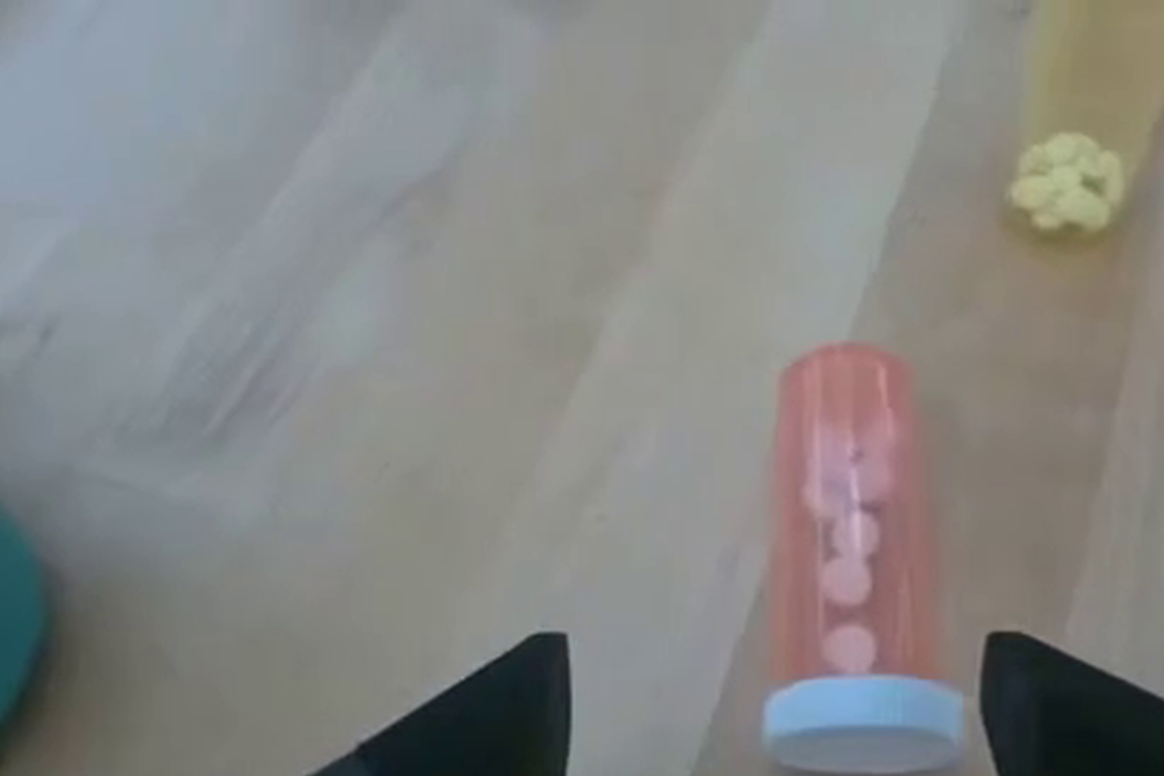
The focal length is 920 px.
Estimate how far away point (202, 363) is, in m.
0.190
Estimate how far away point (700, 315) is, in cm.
17.7
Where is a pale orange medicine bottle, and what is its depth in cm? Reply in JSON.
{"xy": [865, 706], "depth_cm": 12.0}
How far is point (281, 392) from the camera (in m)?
0.184
